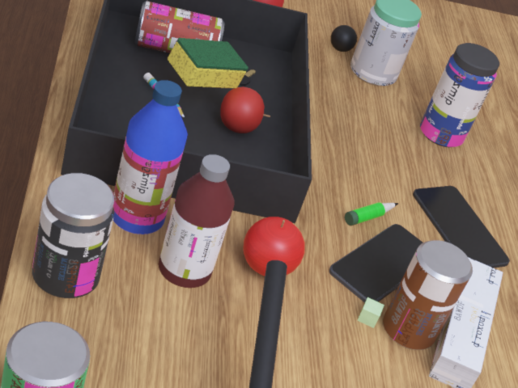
Find the depth of the ball @ (343, 38).
1597 mm
Find the depth of the block @ (371, 313).
1167 mm
Find the depth of the point at (292, 64).
1552 mm
Find the depth of the can @ (426, 294).
1108 mm
Find the depth of the point at (169, 148).
1116 mm
Find the depth of the point at (172, 244).
1120 mm
